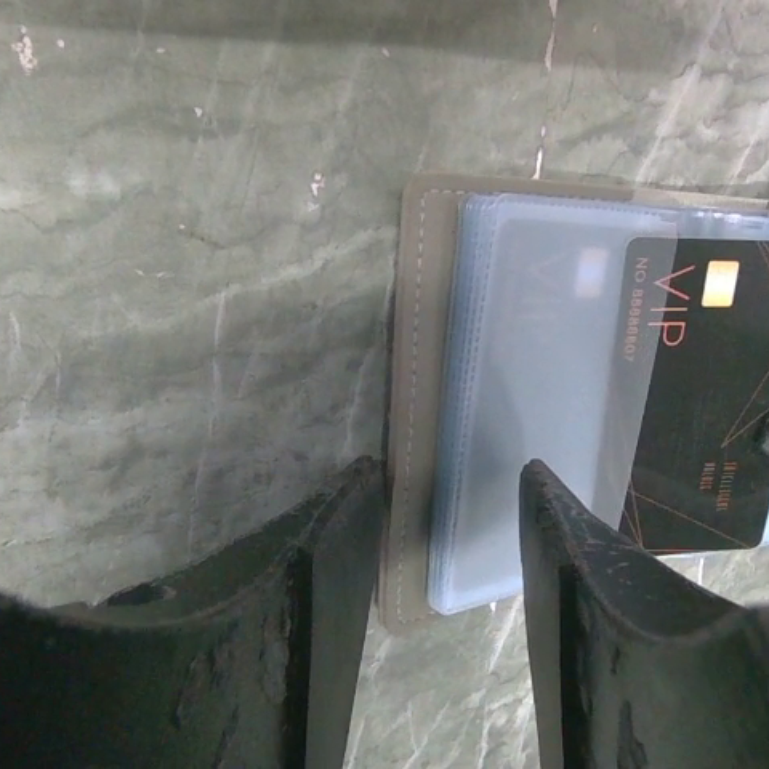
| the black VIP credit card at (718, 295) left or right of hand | right |
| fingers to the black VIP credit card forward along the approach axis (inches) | 1.7 |
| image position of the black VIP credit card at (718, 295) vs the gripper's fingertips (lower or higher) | higher |
